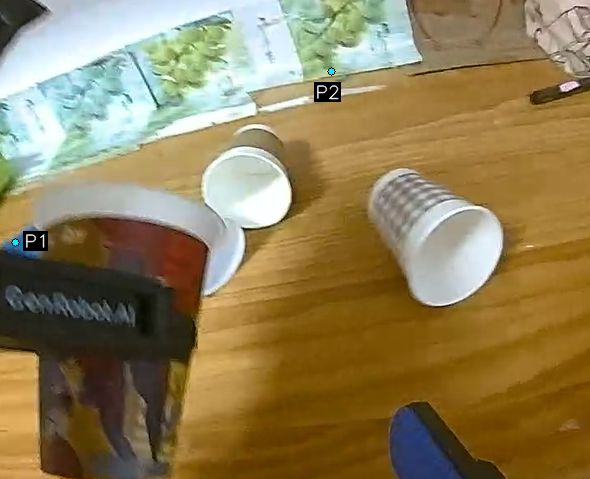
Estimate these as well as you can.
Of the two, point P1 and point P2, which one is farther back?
Point P2 is the farther one.
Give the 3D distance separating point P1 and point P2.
I'd say 42.2 centimeters.
